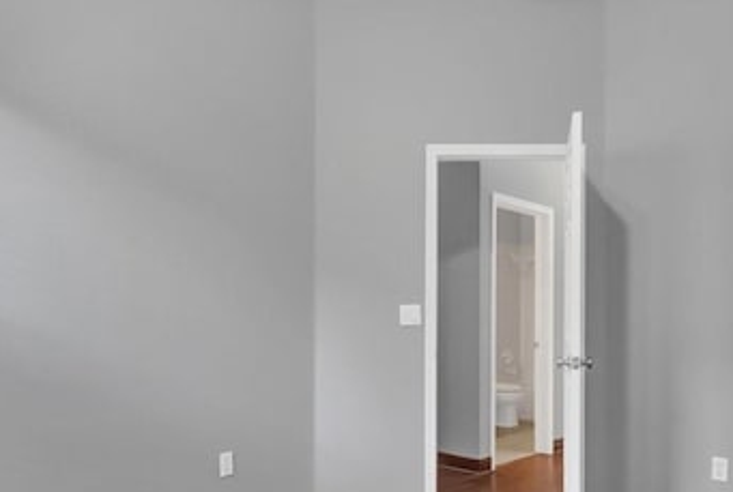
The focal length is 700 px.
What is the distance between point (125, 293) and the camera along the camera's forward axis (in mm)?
3119

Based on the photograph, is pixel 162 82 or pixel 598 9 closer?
pixel 162 82

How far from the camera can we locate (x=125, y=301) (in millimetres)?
3115

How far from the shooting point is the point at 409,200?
4.04 metres

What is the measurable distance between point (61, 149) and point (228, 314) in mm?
1124

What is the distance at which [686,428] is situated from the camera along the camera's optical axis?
143 inches

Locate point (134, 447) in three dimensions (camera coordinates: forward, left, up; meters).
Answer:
(3.07, 1.06, -0.92)

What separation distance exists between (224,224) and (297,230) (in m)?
0.50

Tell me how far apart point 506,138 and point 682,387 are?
165 centimetres

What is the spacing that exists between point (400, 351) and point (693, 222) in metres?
1.67

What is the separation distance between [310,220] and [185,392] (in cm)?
124

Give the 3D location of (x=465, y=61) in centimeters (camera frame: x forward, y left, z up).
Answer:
(413, -55, 103)

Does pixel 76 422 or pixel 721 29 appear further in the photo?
pixel 721 29

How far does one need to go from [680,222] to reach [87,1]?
3.08m

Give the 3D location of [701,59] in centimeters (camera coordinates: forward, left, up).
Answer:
(379, -172, 94)

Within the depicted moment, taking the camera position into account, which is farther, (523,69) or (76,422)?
(523,69)

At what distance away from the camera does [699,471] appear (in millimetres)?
3556

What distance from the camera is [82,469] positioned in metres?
2.88

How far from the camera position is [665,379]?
12.3ft

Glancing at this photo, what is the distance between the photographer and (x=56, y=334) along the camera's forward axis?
285 cm

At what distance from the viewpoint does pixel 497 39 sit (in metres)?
4.14
